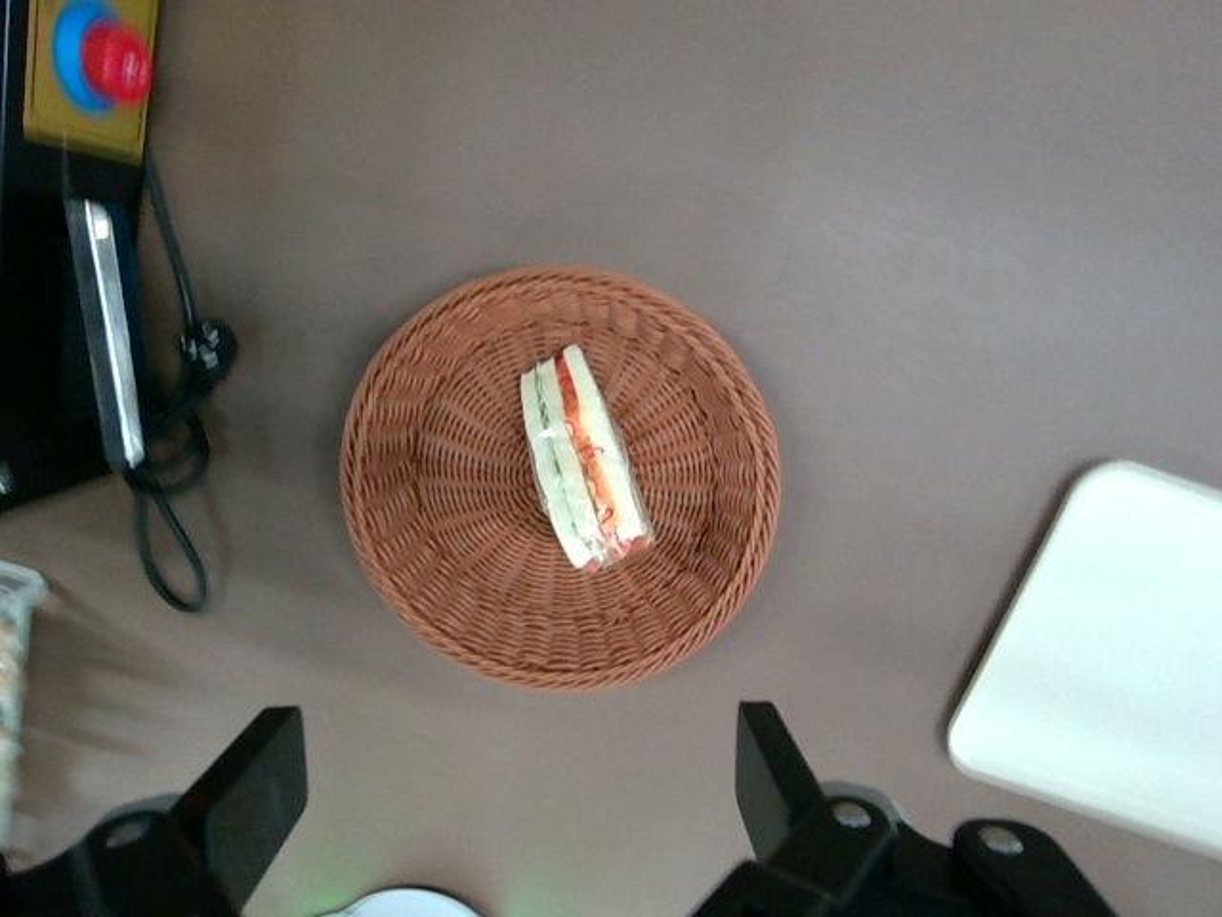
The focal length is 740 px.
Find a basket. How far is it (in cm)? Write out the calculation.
Location: (440, 574)
Edge pixels: (340, 478), (779, 478)
Size in pixels = 779 − 340 = 439 px
True size ≈ 29.2 cm
Distance from the camera = focal length × true size ÷ size in pixels = 740 × 29.2 ÷ 439 = 49.2 cm
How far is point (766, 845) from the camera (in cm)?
12.0
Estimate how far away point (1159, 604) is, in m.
0.547
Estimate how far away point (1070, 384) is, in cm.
51.5
